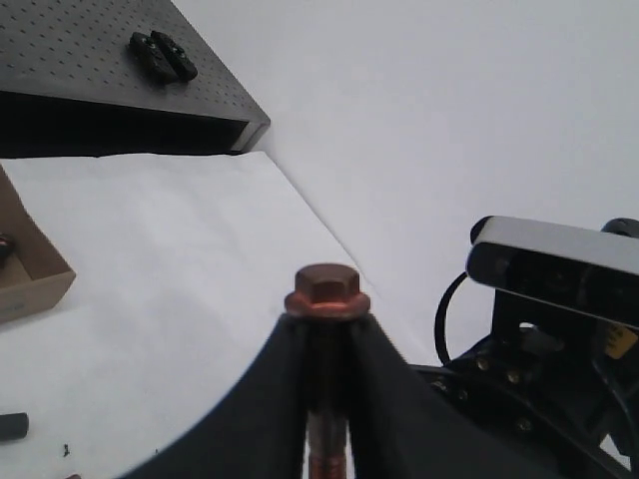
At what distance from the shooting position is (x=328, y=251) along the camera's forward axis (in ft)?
2.766

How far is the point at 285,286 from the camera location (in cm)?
69.0

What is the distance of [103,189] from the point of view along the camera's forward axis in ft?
1.920

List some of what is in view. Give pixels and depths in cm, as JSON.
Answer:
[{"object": "box", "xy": [33, 271], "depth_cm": 43.9}]

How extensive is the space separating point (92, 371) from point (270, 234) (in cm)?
37.0

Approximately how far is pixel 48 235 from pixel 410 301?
0.552m

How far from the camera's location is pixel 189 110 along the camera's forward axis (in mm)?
736

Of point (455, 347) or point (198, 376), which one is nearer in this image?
point (198, 376)

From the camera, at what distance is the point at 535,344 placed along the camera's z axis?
231mm

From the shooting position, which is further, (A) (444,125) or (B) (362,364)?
(A) (444,125)

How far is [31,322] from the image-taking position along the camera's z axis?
16.48 inches

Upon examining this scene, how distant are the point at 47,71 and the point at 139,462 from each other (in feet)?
1.433

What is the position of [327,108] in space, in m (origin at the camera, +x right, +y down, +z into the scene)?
(0.014, -0.191, 0.859)

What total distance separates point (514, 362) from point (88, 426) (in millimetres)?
335

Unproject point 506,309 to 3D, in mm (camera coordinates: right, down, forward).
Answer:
(90, 45, 240)

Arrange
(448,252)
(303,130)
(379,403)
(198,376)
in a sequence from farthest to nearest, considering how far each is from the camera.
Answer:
(303,130) → (448,252) → (198,376) → (379,403)

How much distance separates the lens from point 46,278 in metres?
0.396

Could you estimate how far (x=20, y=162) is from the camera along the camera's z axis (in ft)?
1.736
